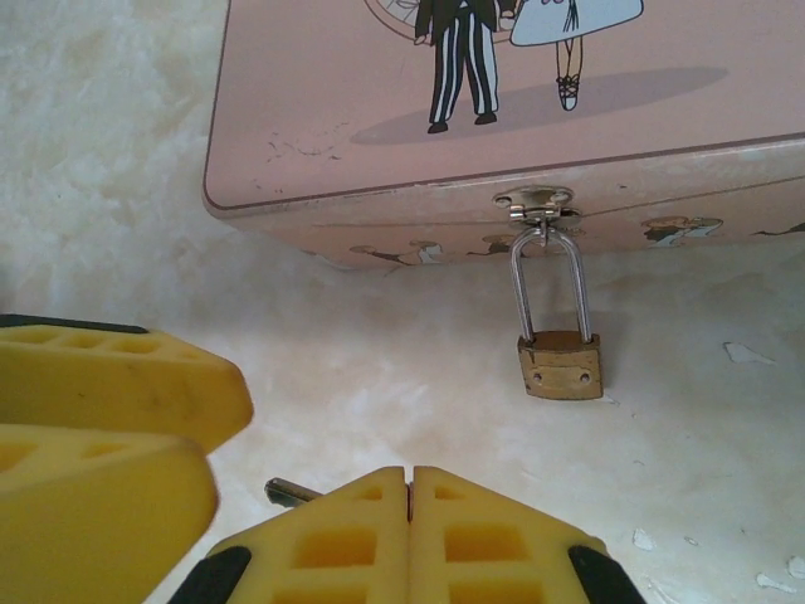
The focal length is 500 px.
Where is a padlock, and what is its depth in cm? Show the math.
Pixel: (560, 361)
Edge pixels: (520, 314), (588, 308)
Apparent size = √((588 - 520)² + (314 - 308)²) = 68 px
Real size ≈ 2.4 cm
Depth = focal length × real size / apparent size = 500 × 2.4 / 68 = 17.6 cm
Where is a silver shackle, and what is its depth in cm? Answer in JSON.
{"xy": [549, 235], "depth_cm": 16.3}
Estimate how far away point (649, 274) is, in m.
0.20
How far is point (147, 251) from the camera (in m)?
0.32
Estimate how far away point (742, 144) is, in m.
0.12
